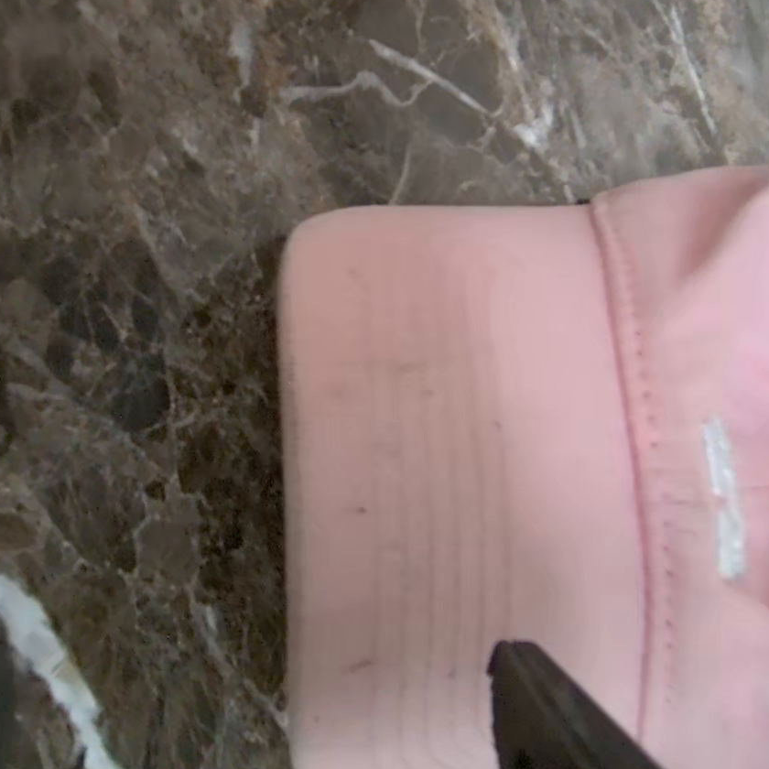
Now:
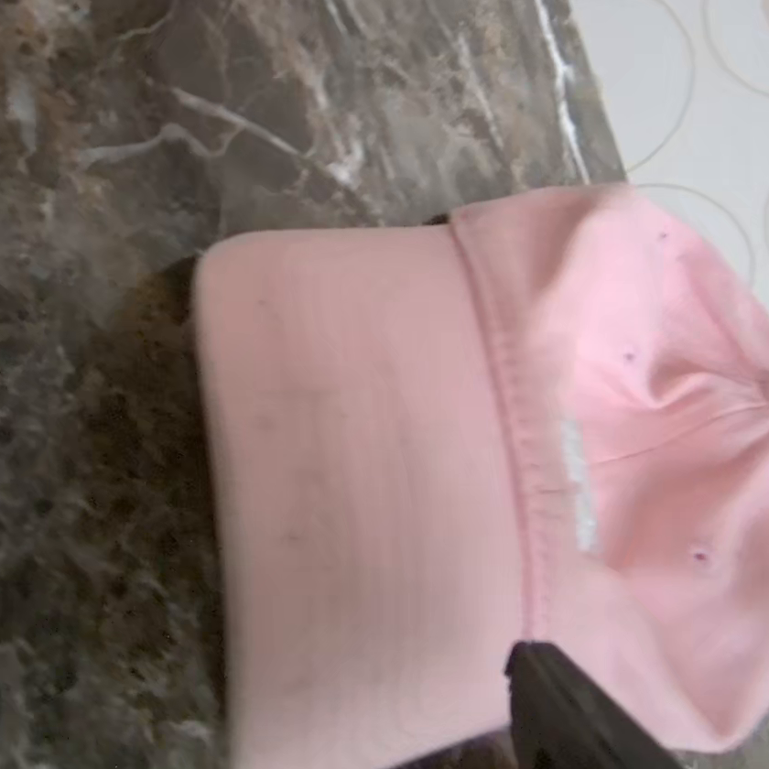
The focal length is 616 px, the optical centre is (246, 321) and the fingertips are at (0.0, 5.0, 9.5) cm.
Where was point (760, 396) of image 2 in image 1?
out of view
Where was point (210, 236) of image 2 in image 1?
[388, 179]
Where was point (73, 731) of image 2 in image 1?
[236, 586]
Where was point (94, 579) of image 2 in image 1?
[264, 460]
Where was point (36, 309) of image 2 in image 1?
[237, 218]
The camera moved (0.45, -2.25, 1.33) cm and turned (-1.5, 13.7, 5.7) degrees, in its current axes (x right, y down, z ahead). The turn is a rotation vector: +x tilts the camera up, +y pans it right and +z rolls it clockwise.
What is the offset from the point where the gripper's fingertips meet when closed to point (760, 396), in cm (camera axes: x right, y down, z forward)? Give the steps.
In image 1: out of view, so can't triangulate
Depth by eye ≈ 18.9 cm
Right of the camera = (x − centre x) × depth ÷ focal length = (760 − 246) × 18.9 ÷ 616 = 15.8 cm
Down from the camera = (y − centre y) × depth ÷ focal length = (396 − 321) × 18.9 ÷ 616 = 2.3 cm
Offset = (right, down, depth) − fingertips = (15.8, 2.3, 18.9) − (0.0, 5.0, 9.5) = (15.8, -2.7, 9.4) cm
Between the fingers? no
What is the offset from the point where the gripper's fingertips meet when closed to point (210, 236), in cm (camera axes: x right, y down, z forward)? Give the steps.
In image 1: (388, 179)
Lens distortion: small
Corrected for the turn = (388, 179) rotated by (1.5, -13.7, -5.7) degrees = (224, 159)
Parallax in y = 159 − 236 = -77 px
Pixels from centre = 159 − 321 = -162 px
Depth = (focal length × move down − pixels from centre × move ahead) ÷ parallax = (616 × (-2.25) − (-162) × 1.33) ÷ (-77) = (-1386 − (-215.46)) ÷ (-77) = -1170.54 ÷ (-77) = 15.2 cm
Right of the camera = (x − centre x) × depth ÷ focal length = (210 − 246) × 15.2 ÷ 616 = -0.9 cm
Down from the camera = (y − centre y) × depth ÷ focal length = (236 − 321) × 15.2 ÷ 616 = -2.1 cm
Offset = (right, down, depth) − fingertips = (-0.9, -2.1, 15.2) − (0.0, 5.0, 9.5) = (-0.9, -7.1, 5.7) cm
Between the fingers? no
